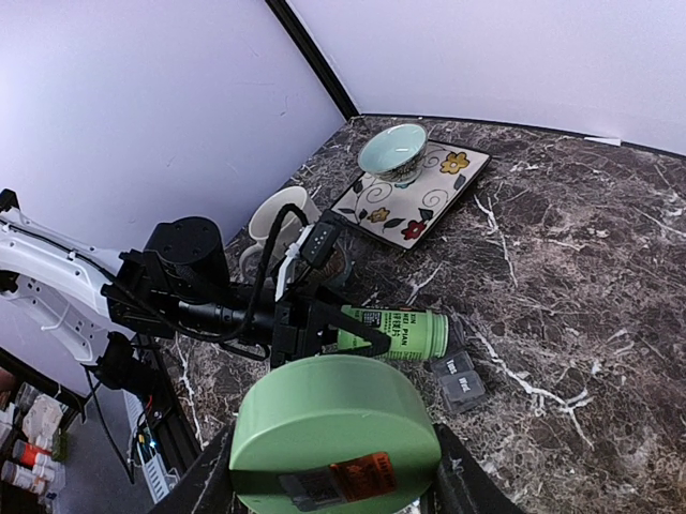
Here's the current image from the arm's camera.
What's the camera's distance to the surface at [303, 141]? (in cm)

87.7

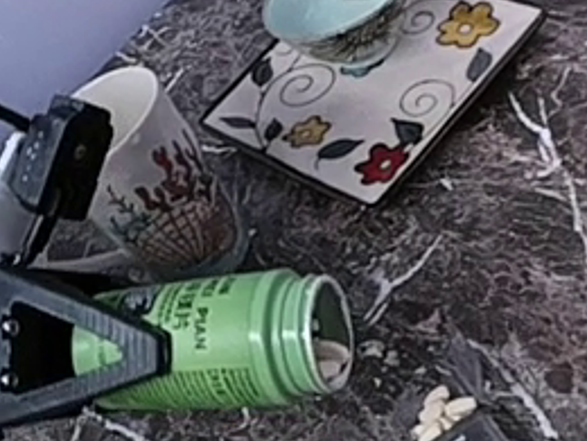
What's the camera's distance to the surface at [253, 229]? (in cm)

54.3

